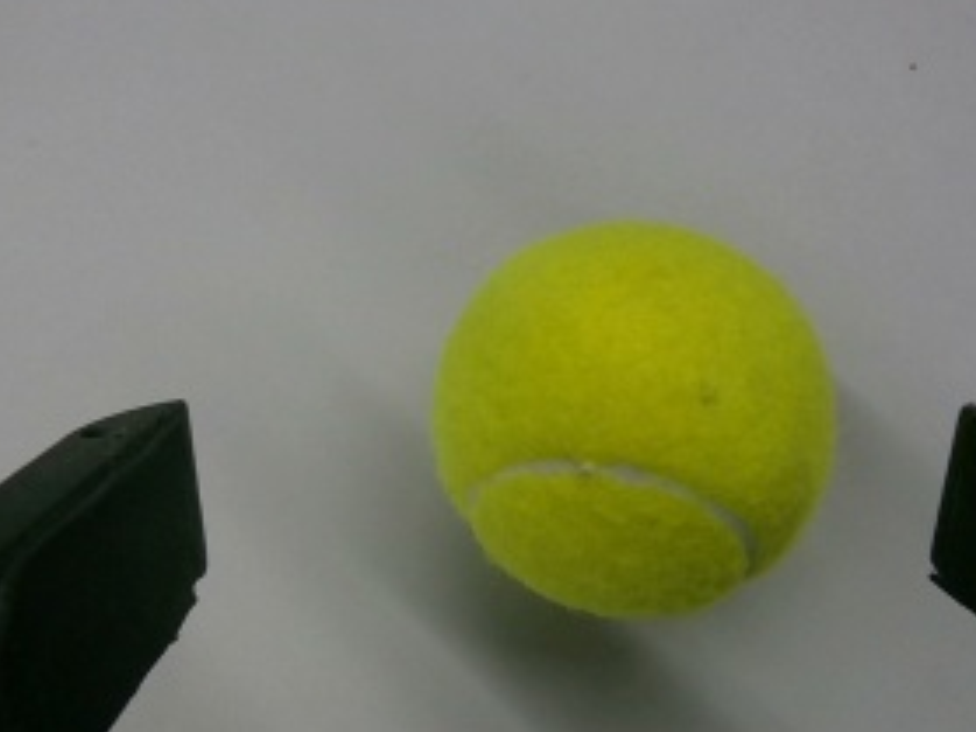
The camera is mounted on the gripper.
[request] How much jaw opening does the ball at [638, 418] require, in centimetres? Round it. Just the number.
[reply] 6
